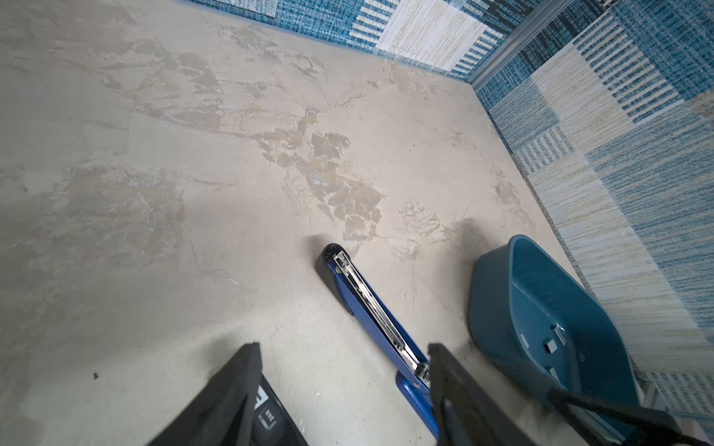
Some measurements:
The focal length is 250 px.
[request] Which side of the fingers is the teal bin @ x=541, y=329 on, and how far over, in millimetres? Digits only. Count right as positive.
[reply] 310
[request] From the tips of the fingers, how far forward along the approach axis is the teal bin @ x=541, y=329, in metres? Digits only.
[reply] 0.20
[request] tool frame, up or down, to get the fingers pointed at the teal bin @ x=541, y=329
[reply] down
